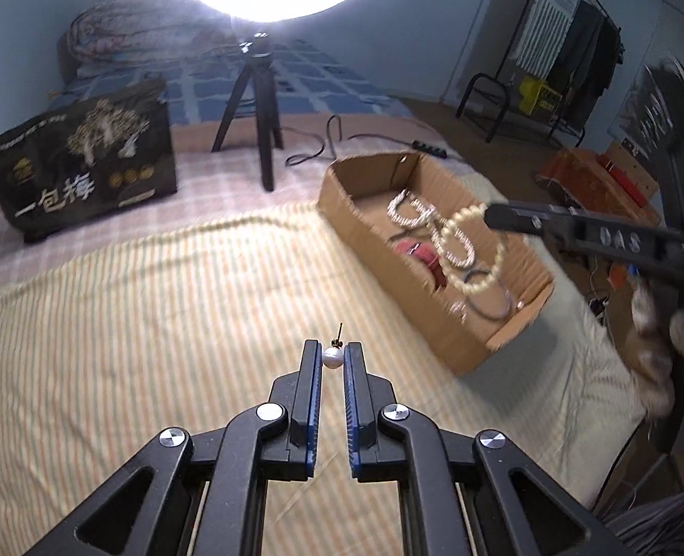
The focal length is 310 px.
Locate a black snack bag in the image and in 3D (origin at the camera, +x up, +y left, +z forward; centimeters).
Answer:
(84, 158), at (13.0, 28.1, 23.9)

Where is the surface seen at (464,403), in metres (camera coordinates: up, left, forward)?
(-0.118, -0.116, 0.264)

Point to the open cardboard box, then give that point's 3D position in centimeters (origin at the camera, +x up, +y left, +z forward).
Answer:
(344, 203), at (7.5, -0.2, 31.2)

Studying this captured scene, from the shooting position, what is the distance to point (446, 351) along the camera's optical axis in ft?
0.900

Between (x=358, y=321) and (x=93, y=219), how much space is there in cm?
33.7

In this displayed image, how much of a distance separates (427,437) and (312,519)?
0.593 feet

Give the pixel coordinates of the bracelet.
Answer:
(476,250)

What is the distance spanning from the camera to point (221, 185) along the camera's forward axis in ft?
1.231

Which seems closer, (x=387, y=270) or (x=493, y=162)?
(x=387, y=270)

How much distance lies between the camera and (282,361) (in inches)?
9.95

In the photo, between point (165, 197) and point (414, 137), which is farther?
point (414, 137)

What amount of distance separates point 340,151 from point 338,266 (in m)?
0.248

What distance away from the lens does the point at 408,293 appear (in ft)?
0.942

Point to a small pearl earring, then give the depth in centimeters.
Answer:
[333,357], 11.8 centimeters

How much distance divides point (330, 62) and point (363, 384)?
121.2cm

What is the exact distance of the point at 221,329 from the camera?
25.7cm

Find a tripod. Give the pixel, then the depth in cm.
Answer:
(264, 110), 34.1 cm

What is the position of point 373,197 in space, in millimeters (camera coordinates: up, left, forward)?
(107, -43, 410)

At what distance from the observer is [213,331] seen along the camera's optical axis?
0.831ft

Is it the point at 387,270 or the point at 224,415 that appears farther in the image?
the point at 387,270

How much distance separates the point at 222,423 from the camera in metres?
0.210

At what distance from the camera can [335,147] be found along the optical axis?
0.492 m

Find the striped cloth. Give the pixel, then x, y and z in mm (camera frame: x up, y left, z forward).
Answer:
[124,336], at (-53, 190, 226)
